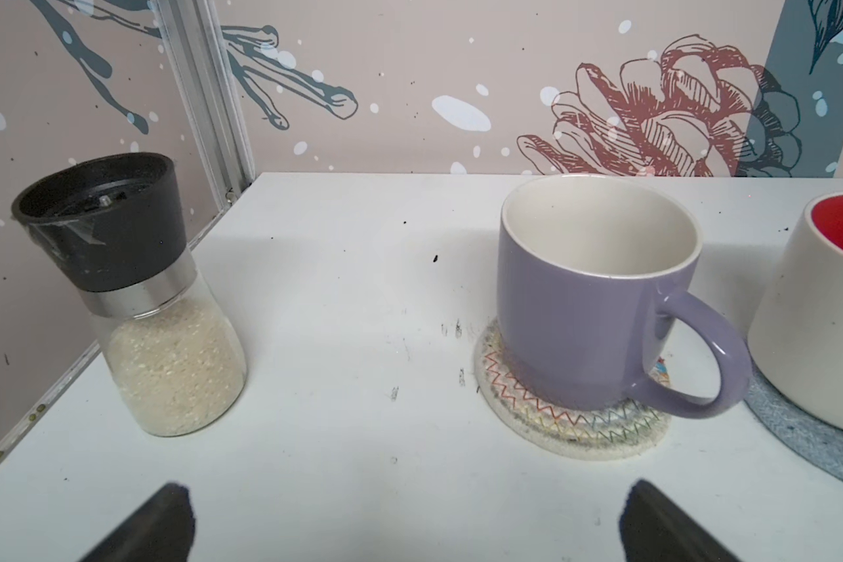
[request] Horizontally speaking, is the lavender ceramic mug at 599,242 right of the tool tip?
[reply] yes
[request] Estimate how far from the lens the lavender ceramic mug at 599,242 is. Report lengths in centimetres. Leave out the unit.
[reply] 24.6
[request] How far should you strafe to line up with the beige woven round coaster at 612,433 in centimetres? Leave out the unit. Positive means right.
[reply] 10.4
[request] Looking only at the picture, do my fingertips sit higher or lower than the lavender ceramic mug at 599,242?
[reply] lower
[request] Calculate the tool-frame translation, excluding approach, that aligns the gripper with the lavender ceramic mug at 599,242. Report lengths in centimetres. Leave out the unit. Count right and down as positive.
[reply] [11.0, 2.0]
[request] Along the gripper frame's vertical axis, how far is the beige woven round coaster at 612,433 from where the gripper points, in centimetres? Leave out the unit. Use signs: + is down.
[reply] 8.6
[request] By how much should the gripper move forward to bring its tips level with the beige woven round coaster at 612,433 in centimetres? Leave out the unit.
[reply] 9.3
